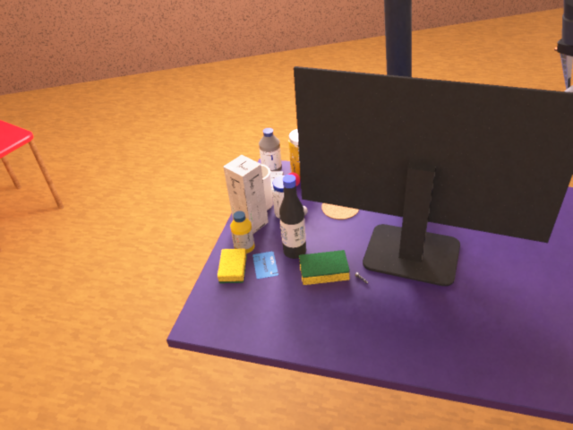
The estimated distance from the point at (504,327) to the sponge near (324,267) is 414 millimeters.
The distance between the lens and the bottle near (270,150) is 1530 millimeters.
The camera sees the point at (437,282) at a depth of 1196 millimeters.
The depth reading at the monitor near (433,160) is 1085 millimeters.
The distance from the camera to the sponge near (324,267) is 1227 millimeters.
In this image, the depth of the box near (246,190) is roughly 1285 millimeters.
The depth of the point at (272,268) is 1279 millimeters.
